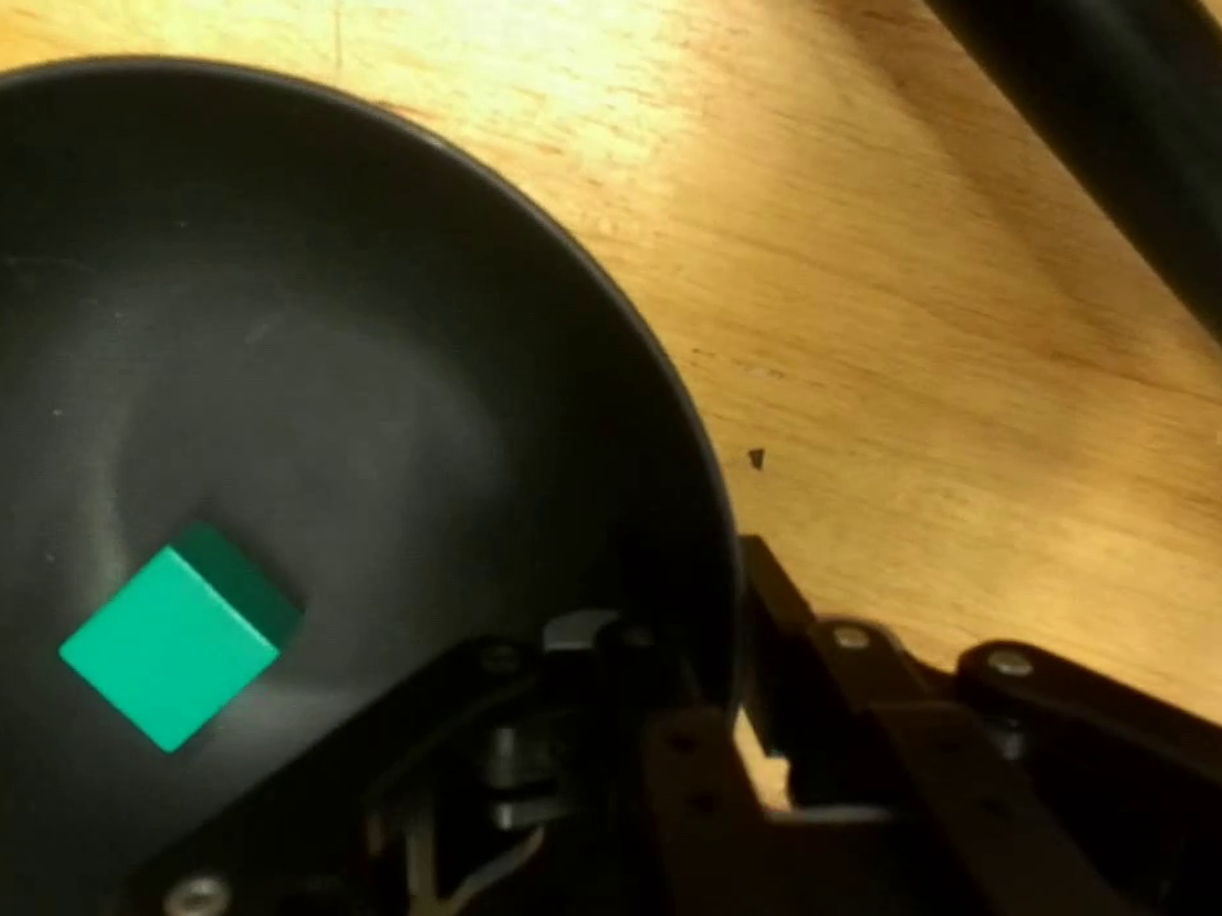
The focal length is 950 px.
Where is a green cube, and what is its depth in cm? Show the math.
Pixel: (168, 644)
Edge pixels: (112, 706), (255, 567)
Size in pixels = √((255 − 112)² + (706 − 567)²) = 199 px
True size ≈ 3.8 cm
Distance from the camera = focal length × true size ÷ size in pixels = 950 × 3.8 ÷ 199 = 18.1 cm
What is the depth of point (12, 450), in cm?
18.2
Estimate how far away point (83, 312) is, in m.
0.17
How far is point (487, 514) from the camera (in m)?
0.19
